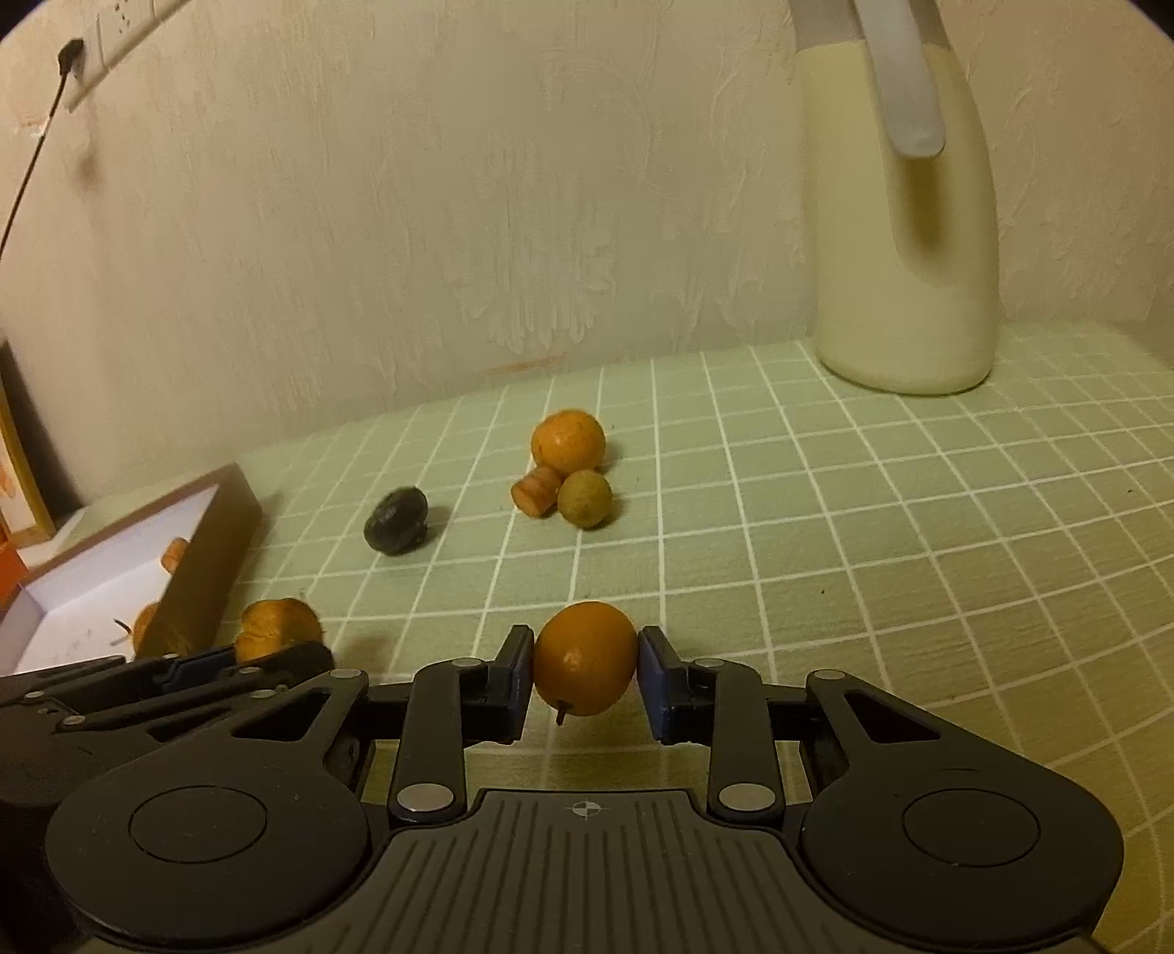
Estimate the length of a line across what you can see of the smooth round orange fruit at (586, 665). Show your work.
Physical size ~ 2.9 cm
Opposite edges: (574, 604), (597, 714)
Size in pixels = sqrt((597 - 574)**2 + (714 - 604)**2) = 112 px
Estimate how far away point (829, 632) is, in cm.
17.6
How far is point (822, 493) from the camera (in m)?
0.236
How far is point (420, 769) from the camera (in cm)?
6.3
